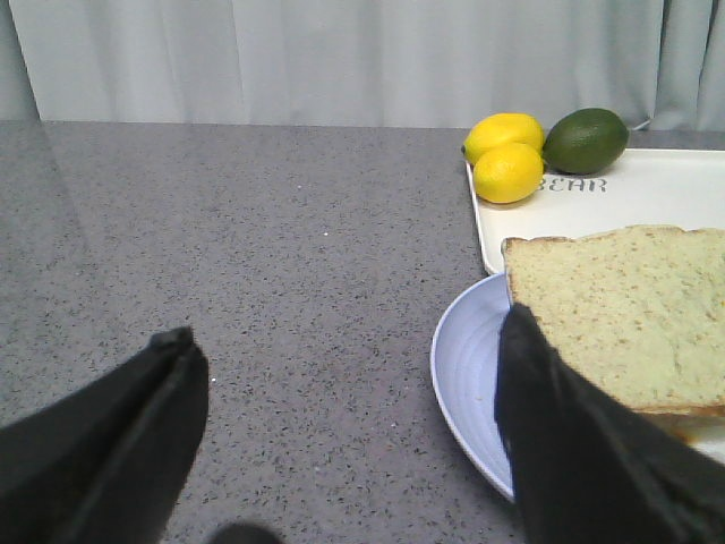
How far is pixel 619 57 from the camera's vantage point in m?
0.681

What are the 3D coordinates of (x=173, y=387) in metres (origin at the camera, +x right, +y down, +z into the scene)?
(-0.031, 0.023, 0.092)

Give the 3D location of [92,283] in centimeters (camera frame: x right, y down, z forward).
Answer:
(-22.0, 3.0, 45.4)

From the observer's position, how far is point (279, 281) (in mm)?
453

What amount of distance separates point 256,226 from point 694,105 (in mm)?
570

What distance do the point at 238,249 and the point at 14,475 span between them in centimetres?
43.8

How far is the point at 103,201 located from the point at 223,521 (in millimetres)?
400

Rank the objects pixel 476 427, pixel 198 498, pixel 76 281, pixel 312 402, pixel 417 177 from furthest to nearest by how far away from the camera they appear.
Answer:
pixel 417 177 → pixel 76 281 → pixel 312 402 → pixel 476 427 → pixel 198 498

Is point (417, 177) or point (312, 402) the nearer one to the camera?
point (312, 402)

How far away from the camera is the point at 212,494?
0.294 metres

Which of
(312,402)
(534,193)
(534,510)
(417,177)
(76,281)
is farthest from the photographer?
(417,177)

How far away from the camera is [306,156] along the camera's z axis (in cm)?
66.4

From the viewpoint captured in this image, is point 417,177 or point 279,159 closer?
point 417,177

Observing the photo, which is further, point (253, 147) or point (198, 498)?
point (253, 147)

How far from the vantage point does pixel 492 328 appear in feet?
1.276

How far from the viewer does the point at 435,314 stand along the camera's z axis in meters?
0.416

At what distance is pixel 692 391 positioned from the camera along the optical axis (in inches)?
11.35

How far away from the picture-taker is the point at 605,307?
332 mm

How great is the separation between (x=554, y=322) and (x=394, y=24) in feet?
1.564

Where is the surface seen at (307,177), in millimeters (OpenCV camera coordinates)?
(-62, -77, 619)

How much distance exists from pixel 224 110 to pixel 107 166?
173mm

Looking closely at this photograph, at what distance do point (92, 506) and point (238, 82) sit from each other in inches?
27.93

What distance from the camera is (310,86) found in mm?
723
